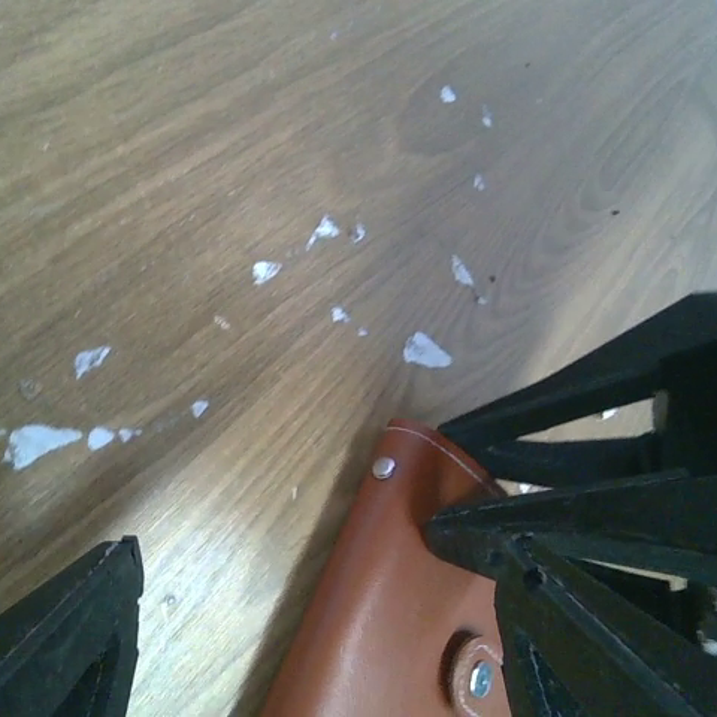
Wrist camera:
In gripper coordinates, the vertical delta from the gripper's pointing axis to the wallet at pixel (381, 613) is 1.9 inches down.
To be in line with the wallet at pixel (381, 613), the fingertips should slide 0.6 inches right.
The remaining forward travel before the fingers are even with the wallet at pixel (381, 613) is 1.4 inches.
